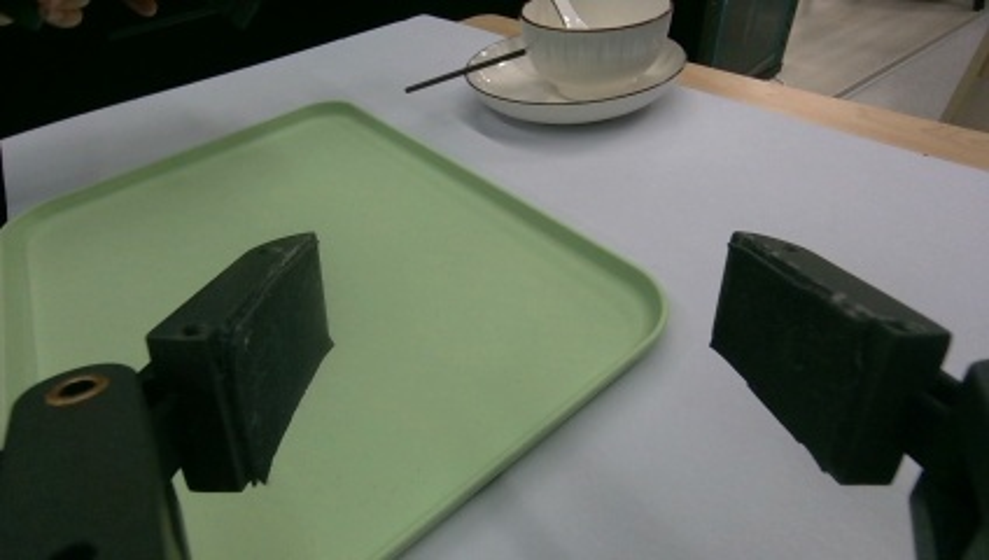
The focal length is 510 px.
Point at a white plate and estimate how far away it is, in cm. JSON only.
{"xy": [537, 110], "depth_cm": 36.8}
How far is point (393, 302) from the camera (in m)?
0.27
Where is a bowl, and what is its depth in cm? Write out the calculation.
Location: (591, 59)
Endpoints: (528, 50), (661, 50)
Size in pixels = 661 - 528 = 133 px
Real size ≈ 9.7 cm
Distance = focal length · real size / size in pixels = 510 · 9.7 / 133 = 37.2 cm
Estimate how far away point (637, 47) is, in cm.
35.5
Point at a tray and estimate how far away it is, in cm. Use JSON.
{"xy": [493, 316], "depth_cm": 24.9}
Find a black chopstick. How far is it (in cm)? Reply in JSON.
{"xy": [467, 68], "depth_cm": 42.3}
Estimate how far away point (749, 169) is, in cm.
32.7
